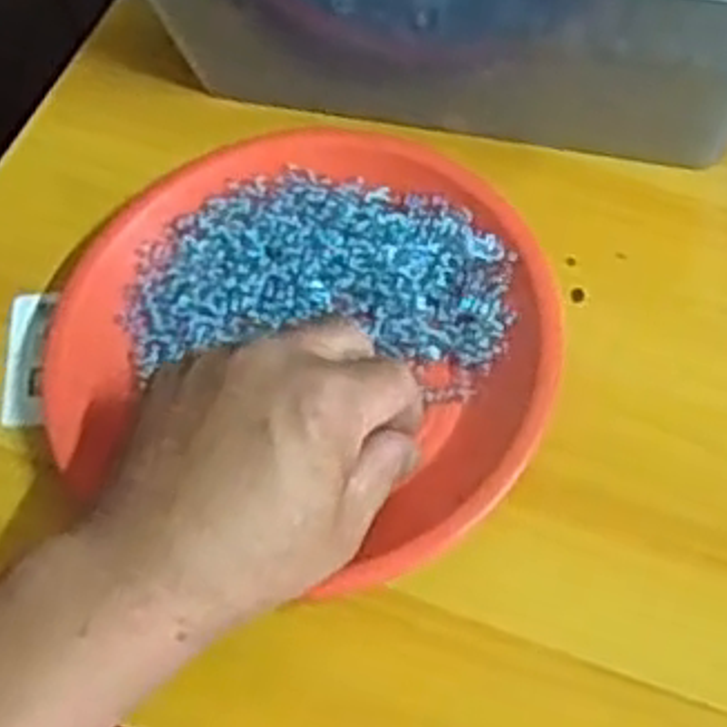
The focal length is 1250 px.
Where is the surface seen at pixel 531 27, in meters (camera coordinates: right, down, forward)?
(0.066, -0.132, 0.478)

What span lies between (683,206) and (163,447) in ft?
0.838

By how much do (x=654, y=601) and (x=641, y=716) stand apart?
41 millimetres

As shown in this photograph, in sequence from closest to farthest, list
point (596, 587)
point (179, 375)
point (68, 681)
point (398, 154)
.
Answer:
point (68, 681) → point (179, 375) → point (596, 587) → point (398, 154)

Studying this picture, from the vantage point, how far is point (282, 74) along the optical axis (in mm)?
548

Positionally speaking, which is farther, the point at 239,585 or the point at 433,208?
the point at 433,208

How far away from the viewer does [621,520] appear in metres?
0.489

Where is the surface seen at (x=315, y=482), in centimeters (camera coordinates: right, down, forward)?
(-1.4, 3.7, 40.8)

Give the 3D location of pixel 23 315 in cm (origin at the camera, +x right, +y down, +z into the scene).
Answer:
(-13.9, -2.1, 54.0)

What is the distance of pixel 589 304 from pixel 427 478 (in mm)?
103

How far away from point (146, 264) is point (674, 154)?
225 mm

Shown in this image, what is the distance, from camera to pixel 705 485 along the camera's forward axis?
19.02 inches

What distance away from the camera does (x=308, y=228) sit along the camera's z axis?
524mm

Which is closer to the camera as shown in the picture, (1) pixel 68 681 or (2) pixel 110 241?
(1) pixel 68 681

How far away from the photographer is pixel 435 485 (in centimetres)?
48.0

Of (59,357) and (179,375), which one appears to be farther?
(59,357)

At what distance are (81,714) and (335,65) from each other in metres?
0.281

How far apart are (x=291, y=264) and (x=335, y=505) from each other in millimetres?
133

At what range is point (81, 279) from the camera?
52.2cm

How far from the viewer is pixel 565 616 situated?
0.485 meters

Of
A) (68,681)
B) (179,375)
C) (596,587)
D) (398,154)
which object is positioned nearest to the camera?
(68,681)

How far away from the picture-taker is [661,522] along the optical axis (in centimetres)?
48.5

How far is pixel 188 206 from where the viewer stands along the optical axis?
0.535m
